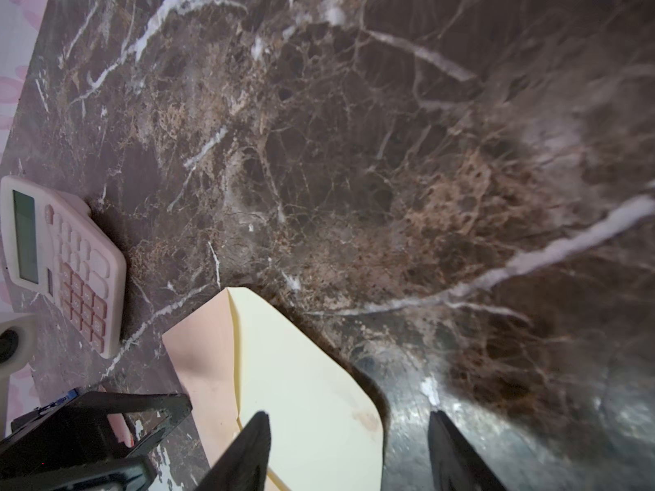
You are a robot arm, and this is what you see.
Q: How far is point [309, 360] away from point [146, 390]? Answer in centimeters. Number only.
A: 22.0
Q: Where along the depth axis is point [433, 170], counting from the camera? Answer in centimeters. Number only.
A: 9.5
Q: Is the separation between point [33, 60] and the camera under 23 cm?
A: no
